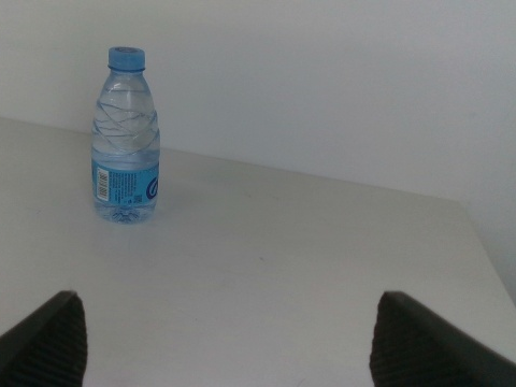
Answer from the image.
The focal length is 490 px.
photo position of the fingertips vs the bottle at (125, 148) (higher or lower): Lower.
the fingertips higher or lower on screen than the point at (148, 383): Higher.
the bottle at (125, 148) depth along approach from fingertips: 329 millimetres.
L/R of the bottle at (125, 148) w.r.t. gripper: Left.
